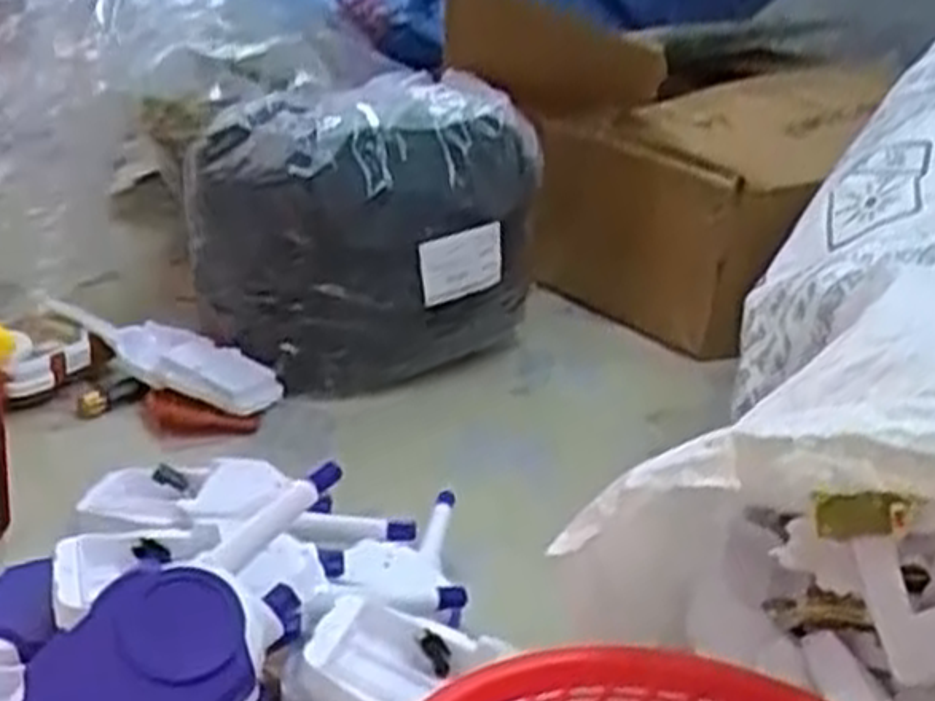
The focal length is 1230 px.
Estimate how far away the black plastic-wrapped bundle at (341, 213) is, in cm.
81.0
